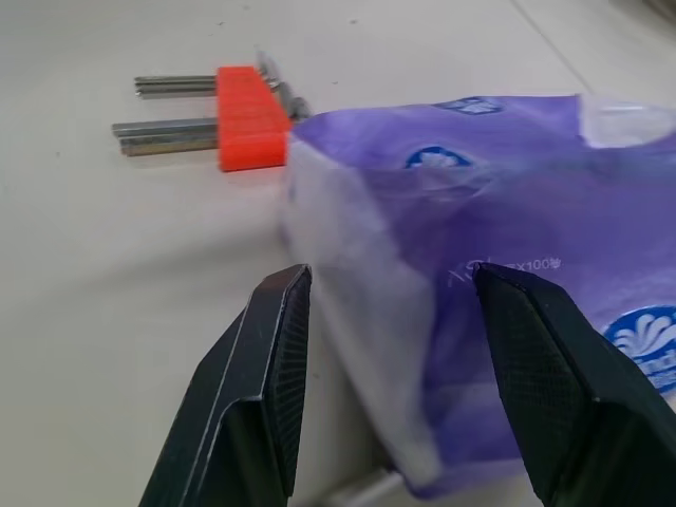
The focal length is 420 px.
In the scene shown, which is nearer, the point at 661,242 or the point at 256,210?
the point at 661,242

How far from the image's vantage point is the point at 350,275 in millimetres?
99

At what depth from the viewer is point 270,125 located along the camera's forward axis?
0.14 meters

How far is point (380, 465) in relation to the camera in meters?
0.10

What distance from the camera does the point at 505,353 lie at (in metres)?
0.09

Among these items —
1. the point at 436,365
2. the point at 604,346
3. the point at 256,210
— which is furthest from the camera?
the point at 256,210

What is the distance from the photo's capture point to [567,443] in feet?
0.21

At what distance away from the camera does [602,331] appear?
101 mm

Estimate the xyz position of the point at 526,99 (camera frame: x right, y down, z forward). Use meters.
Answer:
(0.069, -0.055, 0.150)

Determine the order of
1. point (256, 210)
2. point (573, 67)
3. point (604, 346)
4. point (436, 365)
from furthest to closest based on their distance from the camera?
1. point (573, 67)
2. point (256, 210)
3. point (436, 365)
4. point (604, 346)

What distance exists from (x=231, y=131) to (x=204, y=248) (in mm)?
44

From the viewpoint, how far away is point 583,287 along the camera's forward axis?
97mm

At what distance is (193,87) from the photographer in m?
0.16

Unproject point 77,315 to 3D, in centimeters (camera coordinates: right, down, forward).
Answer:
(-6.6, 1.6, 10.6)

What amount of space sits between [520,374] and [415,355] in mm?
21

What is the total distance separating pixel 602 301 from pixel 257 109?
0.12 metres

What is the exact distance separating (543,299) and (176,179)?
0.367 feet

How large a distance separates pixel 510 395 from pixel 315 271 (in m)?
0.06

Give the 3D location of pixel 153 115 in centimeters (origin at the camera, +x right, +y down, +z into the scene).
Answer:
(-6.3, -4.8, 14.6)

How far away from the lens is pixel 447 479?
0.09 m

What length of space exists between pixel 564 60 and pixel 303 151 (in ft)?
0.65

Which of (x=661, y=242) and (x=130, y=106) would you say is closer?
(x=661, y=242)

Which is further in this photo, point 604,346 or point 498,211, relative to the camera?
point 498,211
